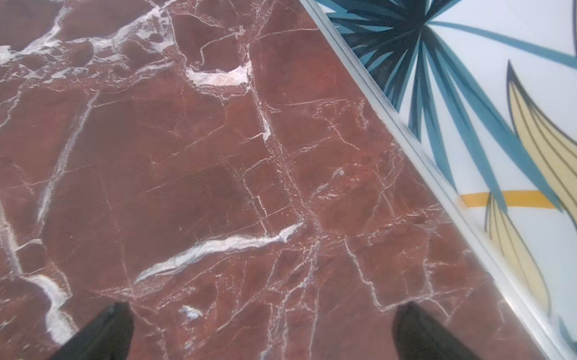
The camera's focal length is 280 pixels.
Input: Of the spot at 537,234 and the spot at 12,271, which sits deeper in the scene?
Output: the spot at 537,234
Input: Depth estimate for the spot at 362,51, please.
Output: about 36.6 cm
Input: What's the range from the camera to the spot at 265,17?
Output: about 30.2 cm
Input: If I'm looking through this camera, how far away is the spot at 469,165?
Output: about 31.0 cm
